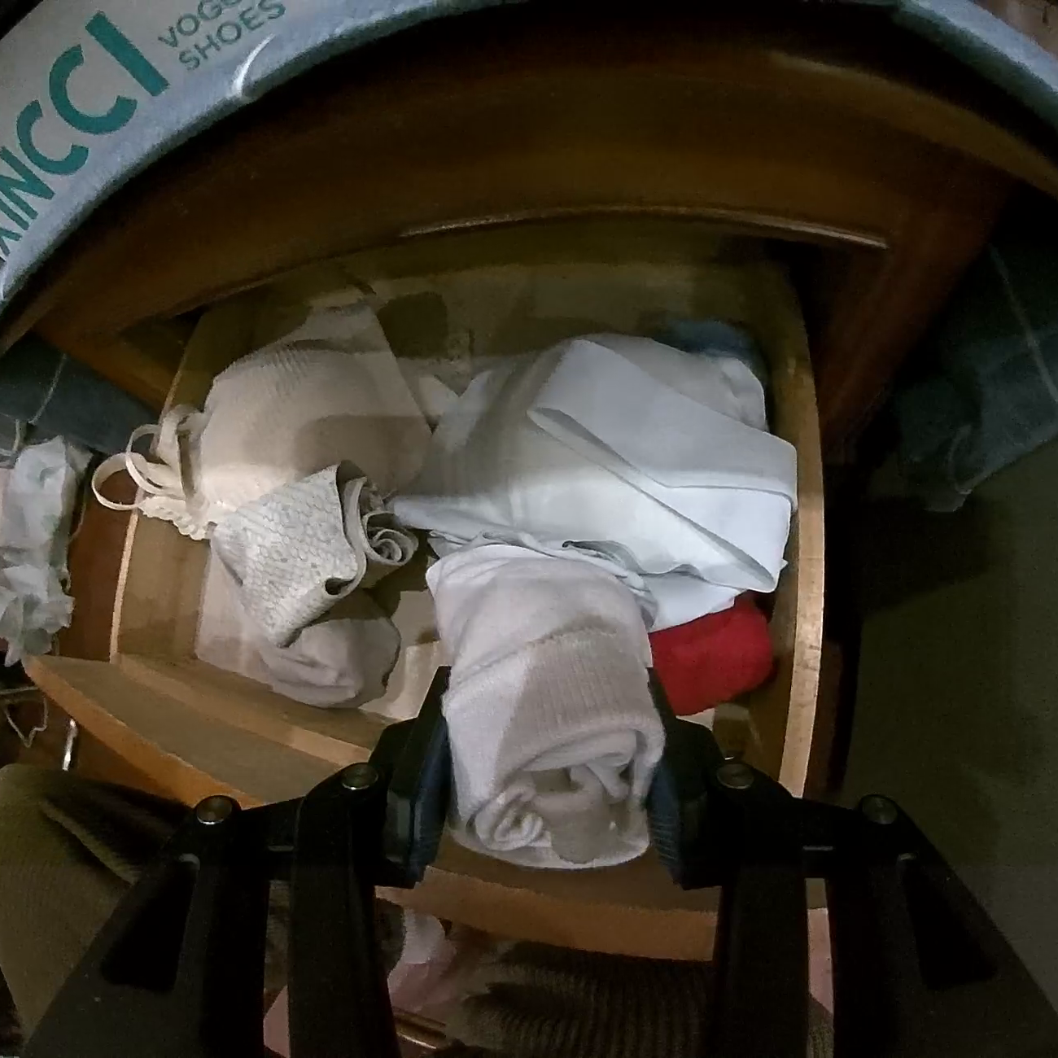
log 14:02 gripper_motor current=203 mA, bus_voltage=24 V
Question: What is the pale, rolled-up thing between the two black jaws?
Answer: It is a rolled piece of soft, light-coloured fabric, perhaps a sock or garment.

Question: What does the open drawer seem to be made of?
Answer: Wood

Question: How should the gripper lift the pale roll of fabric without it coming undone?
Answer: Hold it gently but firmly from both sides and lift it slowly so that the roll stays together.

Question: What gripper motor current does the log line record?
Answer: The log line records a gripper motor current of 203 mA.

Question: Need the farther of the open wooden drawer at column 806, row 489 and the rolled white underwear garment at column 550, row 652 from the camera.
Answer: The more distant is the open wooden drawer.

Question: Grasp planning: width of the rolled white underwear garment at column 550, row 652 (millimetres)?
Answer: About 43 mm, judging by the image.

